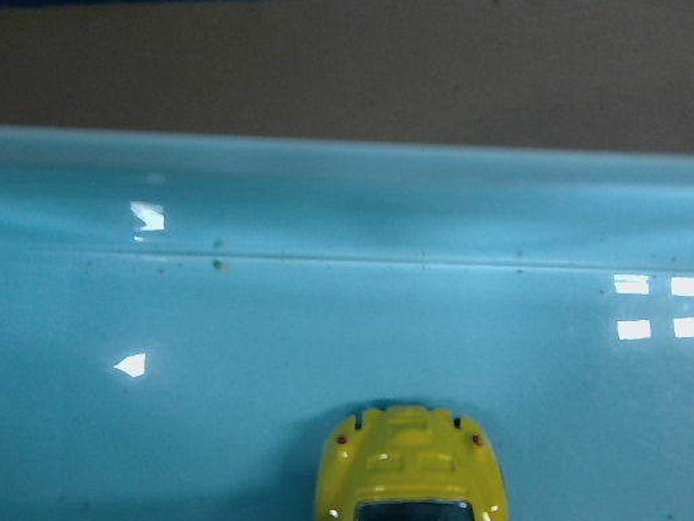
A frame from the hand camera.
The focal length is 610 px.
Work out whether the surface at [248, 307] or the surface at [494, 480] is the more distant one.
a) the surface at [494, 480]
b) the surface at [248, 307]
b
From this vantage point, how far off is the surface at [445, 285]?
a) 0.277 m
b) 0.172 m
b
the depth at the surface at [345, 84]?
a) 0.253 m
b) 0.173 m
b
Estimate the distance between the camera and the surface at [267, 252].
a) 0.172 m
b) 0.121 m
a
